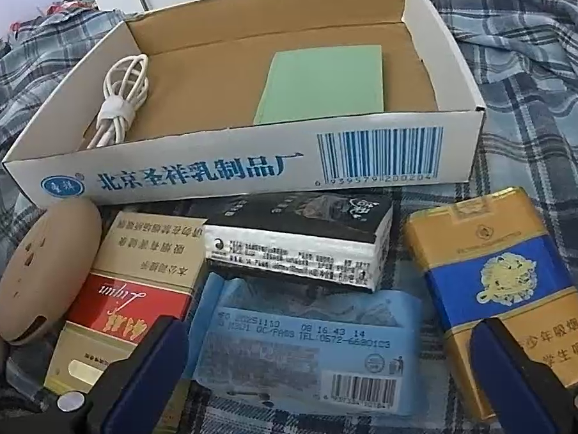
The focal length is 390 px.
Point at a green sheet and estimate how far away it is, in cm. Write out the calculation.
Pixel: (324, 87)
Endpoints: (262, 88), (383, 76)
Span in pixels = √((383 − 262)² + (88 − 76)²) = 122 px
Real span ≈ 7.1 cm
Depth = focal length × real span / span in pixels = 390 × 7.1 / 122 = 22.7 cm
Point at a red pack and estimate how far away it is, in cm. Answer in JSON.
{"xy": [129, 298], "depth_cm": 13.6}
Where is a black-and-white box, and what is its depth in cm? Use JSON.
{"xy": [302, 241], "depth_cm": 13.0}
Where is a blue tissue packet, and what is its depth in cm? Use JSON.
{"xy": [314, 349], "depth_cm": 11.4}
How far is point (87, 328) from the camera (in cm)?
12.9
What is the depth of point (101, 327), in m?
0.13
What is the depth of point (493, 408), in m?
0.09
